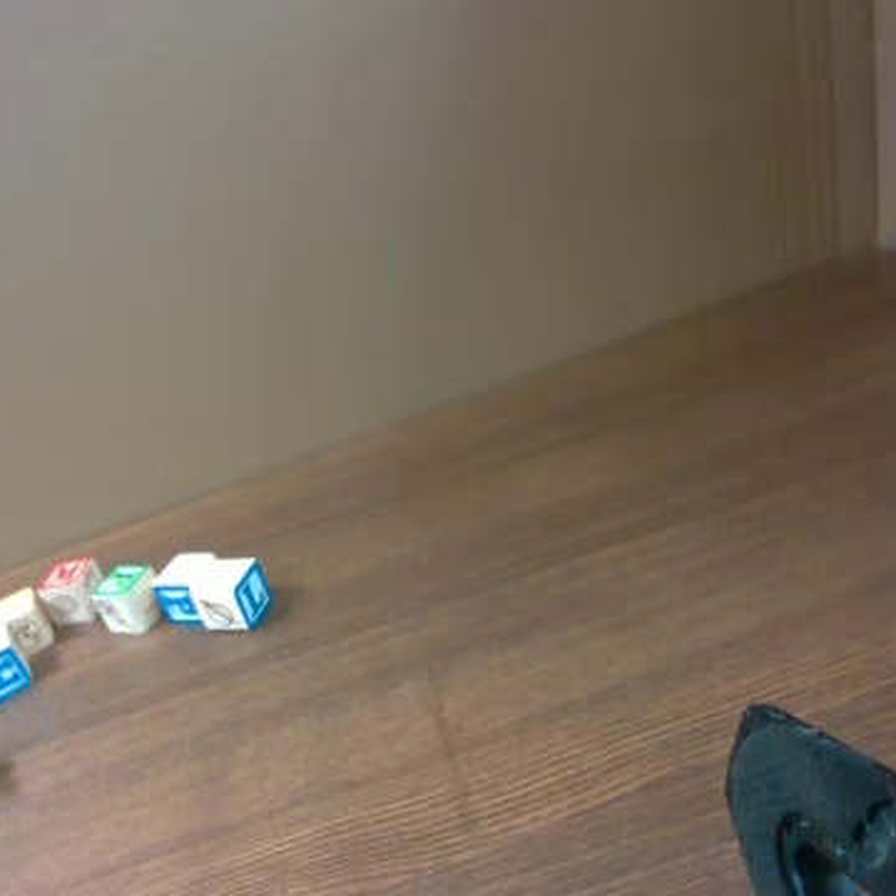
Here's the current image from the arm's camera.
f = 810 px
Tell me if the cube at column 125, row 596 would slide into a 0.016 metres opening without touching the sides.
no
